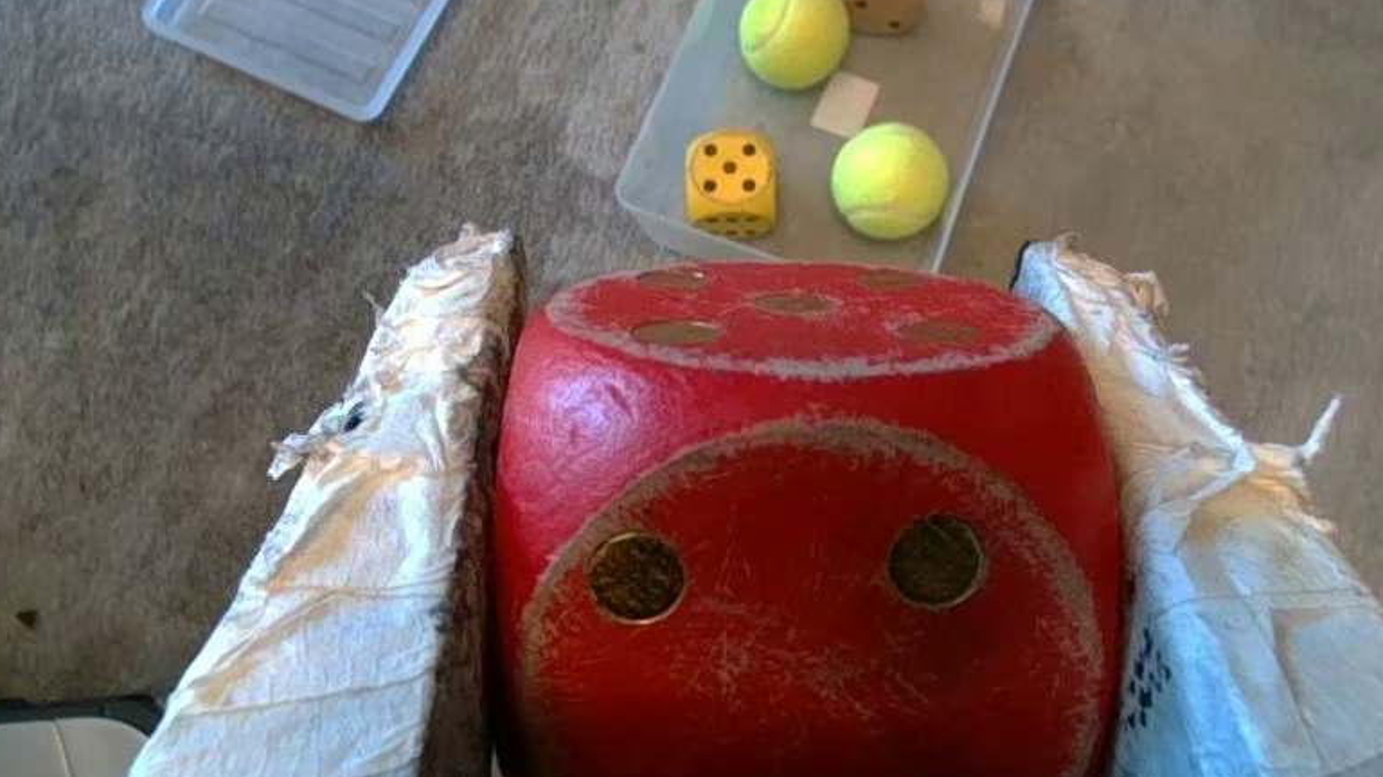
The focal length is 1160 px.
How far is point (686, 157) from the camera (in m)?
0.723
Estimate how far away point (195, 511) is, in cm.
69.7
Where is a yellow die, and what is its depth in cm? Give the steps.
Location: (729, 159)
Opposite edges: (686, 185), (776, 185)
Apparent span = 776 - 686 = 90 px
Physical span ≈ 5.2 cm
Distance from the camera = focal length · physical span / apparent span = 1160 · 5.2 / 90 = 67.0 cm
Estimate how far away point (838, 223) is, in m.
0.700
